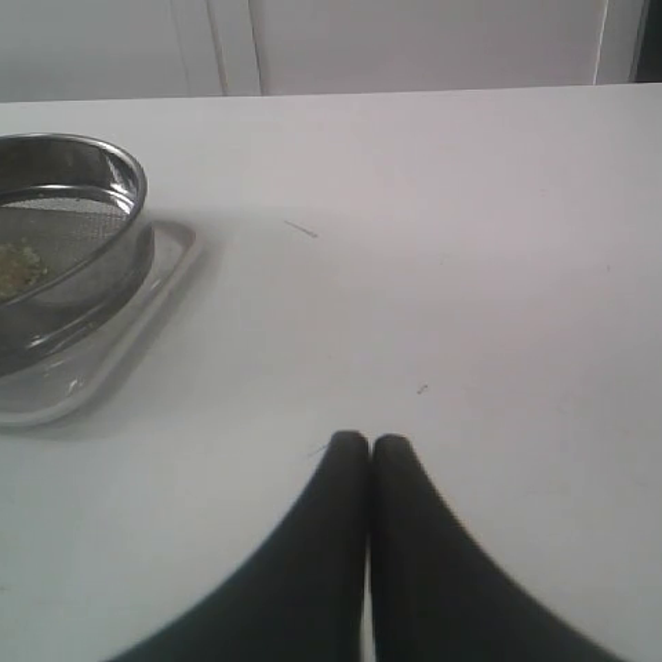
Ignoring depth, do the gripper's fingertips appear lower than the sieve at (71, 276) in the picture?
Yes.

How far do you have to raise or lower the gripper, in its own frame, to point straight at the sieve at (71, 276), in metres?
0.040 m down.

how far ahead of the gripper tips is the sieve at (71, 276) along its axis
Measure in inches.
9.3 in.

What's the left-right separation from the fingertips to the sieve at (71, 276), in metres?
0.152 m left.

